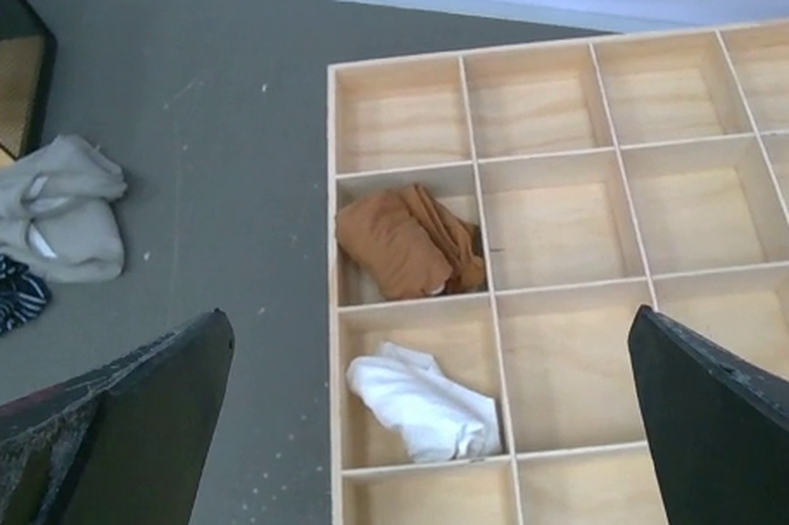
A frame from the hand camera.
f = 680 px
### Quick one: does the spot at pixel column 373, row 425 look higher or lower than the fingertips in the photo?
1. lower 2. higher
1.

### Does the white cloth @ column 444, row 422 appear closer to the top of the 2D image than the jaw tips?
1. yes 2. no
2.

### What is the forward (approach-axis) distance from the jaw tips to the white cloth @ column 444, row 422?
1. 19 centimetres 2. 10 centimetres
2.

